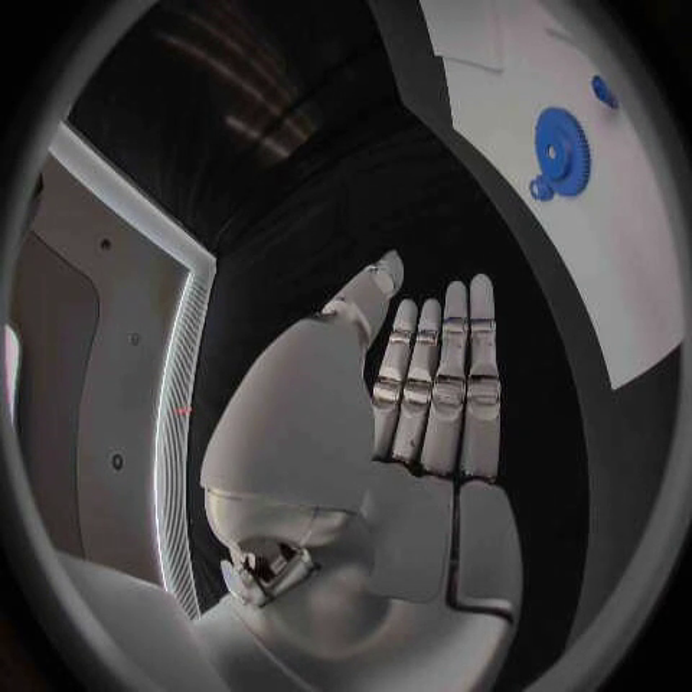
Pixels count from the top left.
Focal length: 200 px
the point at x=196, y=335 distance from viewpoint	1.26 m
